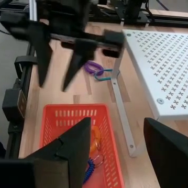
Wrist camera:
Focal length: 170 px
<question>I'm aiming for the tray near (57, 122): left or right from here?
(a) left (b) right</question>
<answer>(a) left</answer>
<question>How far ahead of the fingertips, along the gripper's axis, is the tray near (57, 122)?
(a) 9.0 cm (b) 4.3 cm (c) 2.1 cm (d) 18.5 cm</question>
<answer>(d) 18.5 cm</answer>
